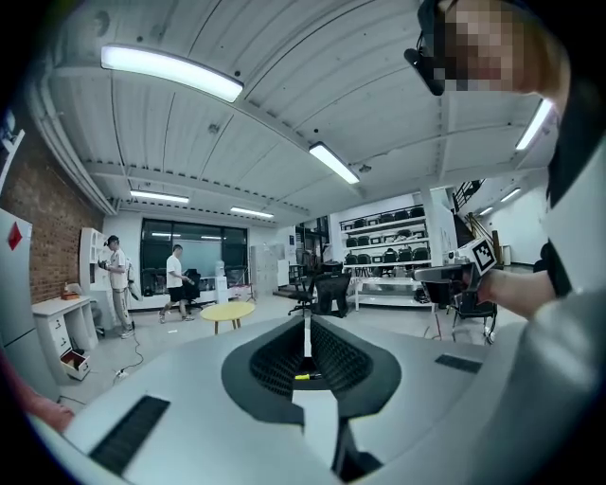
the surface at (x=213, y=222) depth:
4.3 m.
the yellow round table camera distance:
1.4 m.
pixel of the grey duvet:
No grey duvet in this image.
